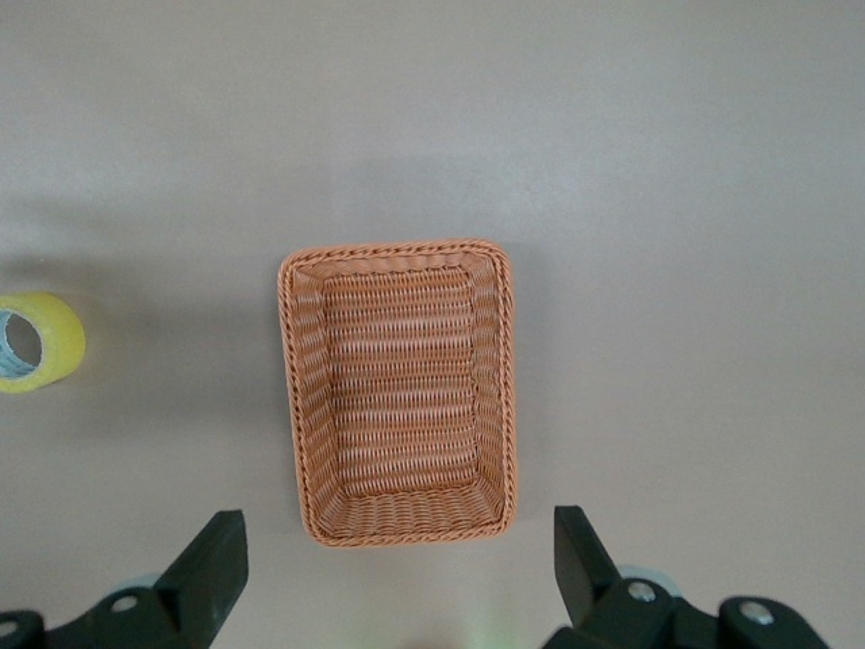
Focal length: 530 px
(1) Against the basket at [398, 330], is the tape positioned right or left in this shot?
A. left B. right
Solution: A
(2) Is the basket at [398, 330] too big across to fit between gripper fingers set to 40 cm?
A. Yes B. No
Solution: B
